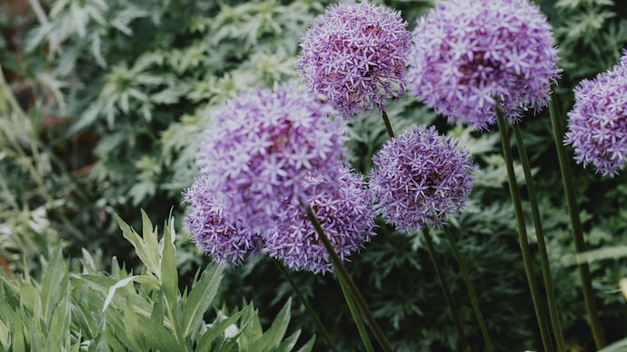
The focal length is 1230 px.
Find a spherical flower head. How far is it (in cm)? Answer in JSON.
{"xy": [268, 152], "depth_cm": 90.4}
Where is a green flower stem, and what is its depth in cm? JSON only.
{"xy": [572, 206], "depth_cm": 107.8}
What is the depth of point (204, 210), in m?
1.072
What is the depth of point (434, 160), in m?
1.074
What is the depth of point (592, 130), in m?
0.987
